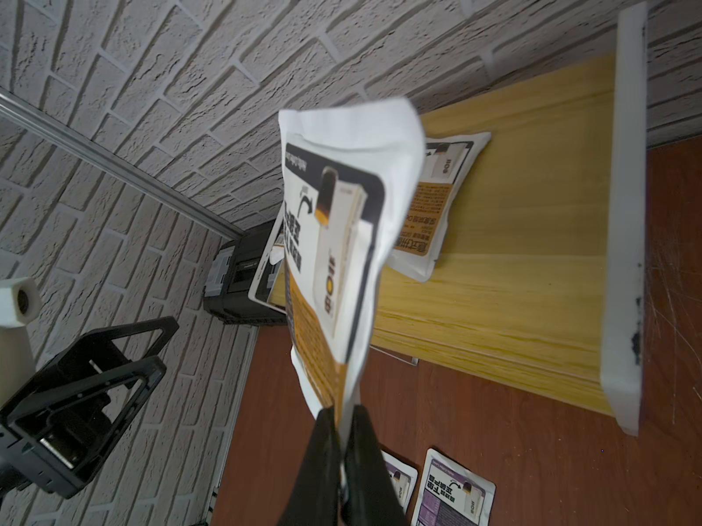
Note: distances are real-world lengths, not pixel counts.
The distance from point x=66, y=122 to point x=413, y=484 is 972 mm.
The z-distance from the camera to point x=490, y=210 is 204 mm.
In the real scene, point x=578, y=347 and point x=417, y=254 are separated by 103 mm, point to point.
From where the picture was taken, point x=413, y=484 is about 472 mm away.
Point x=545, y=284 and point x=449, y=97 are 374 mm apart.
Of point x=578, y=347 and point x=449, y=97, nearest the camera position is point x=578, y=347.
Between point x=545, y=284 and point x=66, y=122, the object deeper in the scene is point x=66, y=122.
